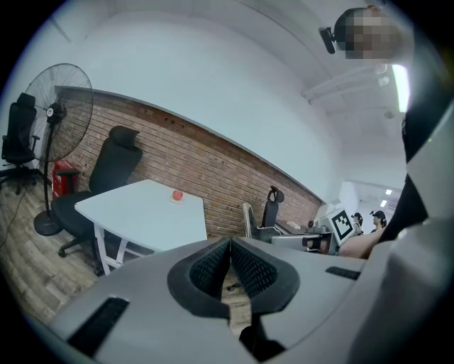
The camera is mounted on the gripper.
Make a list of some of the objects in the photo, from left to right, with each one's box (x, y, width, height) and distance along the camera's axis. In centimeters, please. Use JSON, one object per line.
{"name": "red apple", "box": [172, 191, 11, 10], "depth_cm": 76.6}
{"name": "black office chair", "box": [262, 186, 22, 42], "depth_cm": 102.5}

